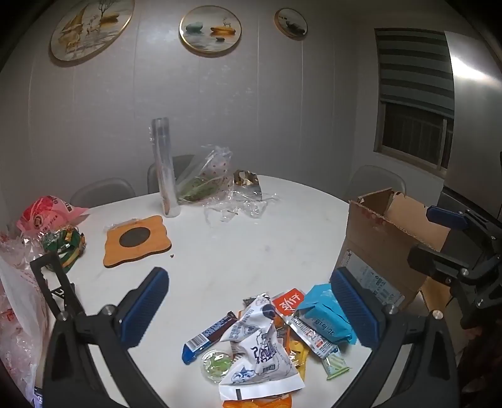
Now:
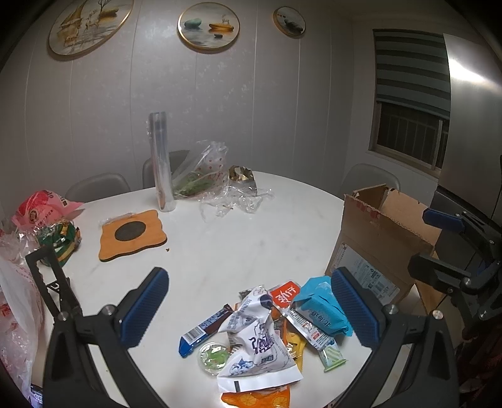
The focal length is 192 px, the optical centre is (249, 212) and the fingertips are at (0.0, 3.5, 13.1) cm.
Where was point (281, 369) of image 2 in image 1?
[283, 377]
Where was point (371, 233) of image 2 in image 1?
[376, 240]
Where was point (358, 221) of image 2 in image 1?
[363, 228]
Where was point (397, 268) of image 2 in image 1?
[402, 276]
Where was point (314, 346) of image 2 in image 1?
[317, 354]
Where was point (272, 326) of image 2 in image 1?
[274, 335]
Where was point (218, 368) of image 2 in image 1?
[220, 375]
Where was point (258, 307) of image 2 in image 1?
[260, 317]
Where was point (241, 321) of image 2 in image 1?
[243, 330]
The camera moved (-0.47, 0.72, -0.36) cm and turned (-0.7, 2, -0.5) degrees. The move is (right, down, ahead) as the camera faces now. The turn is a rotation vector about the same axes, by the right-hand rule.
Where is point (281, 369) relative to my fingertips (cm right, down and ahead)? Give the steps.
Match in image 1: (283, 377)
Lens distortion: too large to triangulate
Estimated depth ≈ 16.4 cm
Right of the camera ≈ 3.6 cm
Down from the camera ≈ 18.0 cm
Offset = (right, down, depth) - fingertips = (3.6, 18.0, 16.4) - (0.0, 3.5, 13.1) = (3.6, 14.5, 3.3) cm
Would the fingertips close on that exact spot? no
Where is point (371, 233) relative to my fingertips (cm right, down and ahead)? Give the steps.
Match in image 1: (376, 240)
Lens distortion: too large to triangulate
Estimated depth ≈ 22.7 cm
Right of the camera ≈ 16.7 cm
Down from the camera ≈ 3.0 cm
Offset = (right, down, depth) - fingertips = (16.7, 3.0, 22.7) - (0.0, 3.5, 13.1) = (16.7, -0.5, 9.6) cm
Would the fingertips close on that exact spot? no
